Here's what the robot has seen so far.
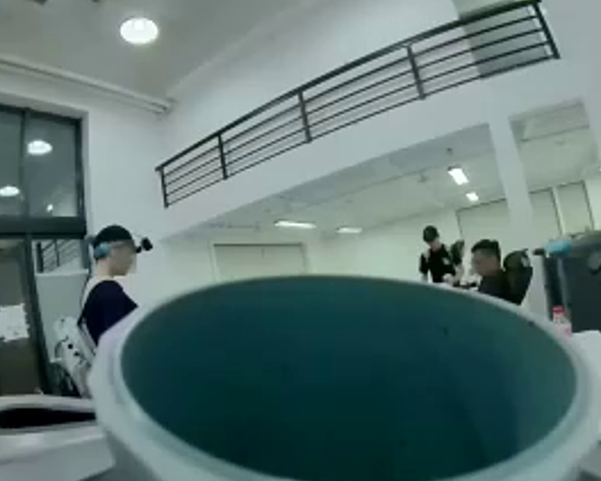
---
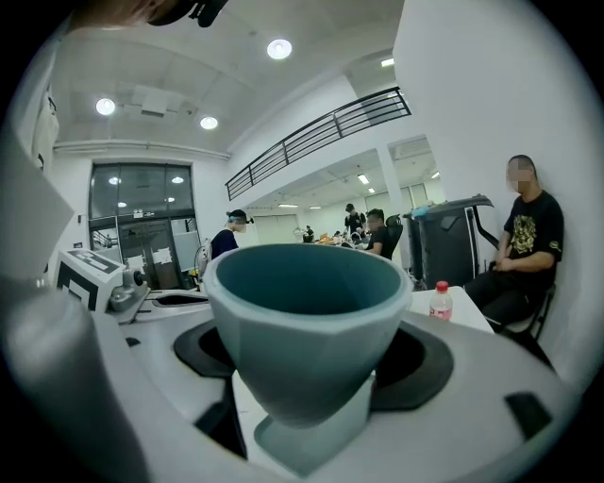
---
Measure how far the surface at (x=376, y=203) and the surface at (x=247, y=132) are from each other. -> 19.8 feet
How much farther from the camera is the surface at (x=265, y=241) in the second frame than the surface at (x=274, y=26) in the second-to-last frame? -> 6.2 feet
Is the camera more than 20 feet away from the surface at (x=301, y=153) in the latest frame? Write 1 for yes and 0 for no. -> 0
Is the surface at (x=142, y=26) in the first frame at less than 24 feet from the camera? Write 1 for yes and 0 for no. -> 1
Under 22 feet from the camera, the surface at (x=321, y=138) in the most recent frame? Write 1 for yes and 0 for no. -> 1
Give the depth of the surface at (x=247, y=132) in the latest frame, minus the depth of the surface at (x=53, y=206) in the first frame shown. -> -2.5 feet
